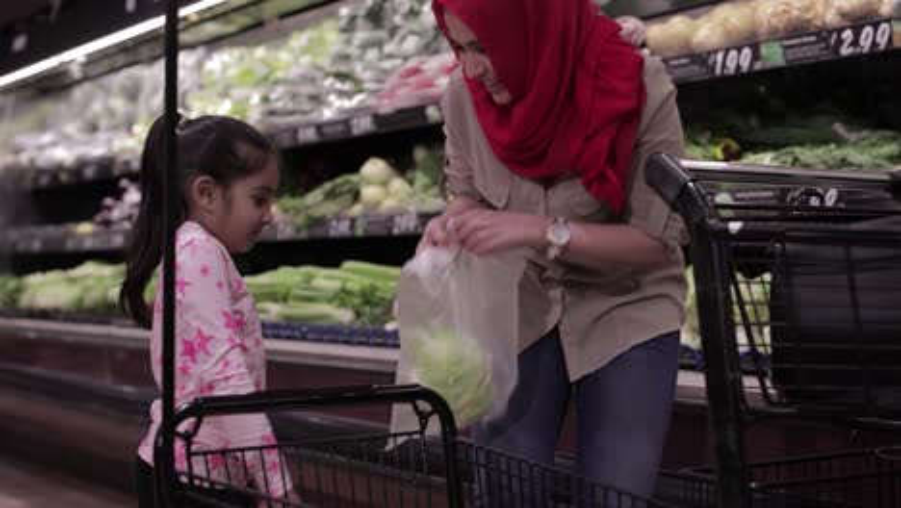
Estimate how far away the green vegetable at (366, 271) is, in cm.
427.3
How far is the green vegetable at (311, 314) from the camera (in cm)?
433.2
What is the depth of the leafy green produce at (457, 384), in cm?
157.4
